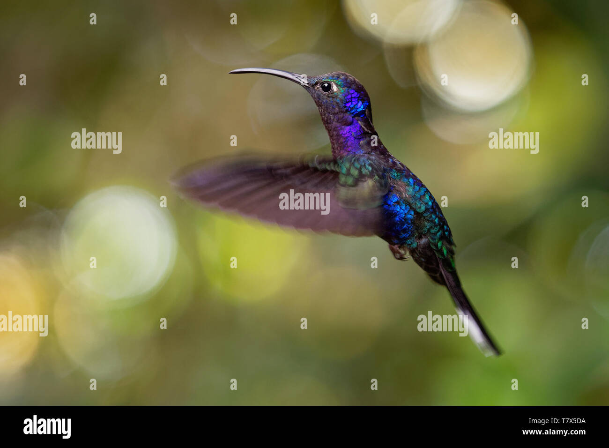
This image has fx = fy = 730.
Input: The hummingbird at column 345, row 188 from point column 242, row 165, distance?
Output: 0.036 meters
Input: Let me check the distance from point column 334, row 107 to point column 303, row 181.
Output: 0.030 meters
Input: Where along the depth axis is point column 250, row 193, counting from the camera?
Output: 0.244 meters
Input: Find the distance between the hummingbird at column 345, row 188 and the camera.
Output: 0.250 meters
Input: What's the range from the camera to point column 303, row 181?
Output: 0.251 meters
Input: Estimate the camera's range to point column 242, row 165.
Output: 0.241 meters
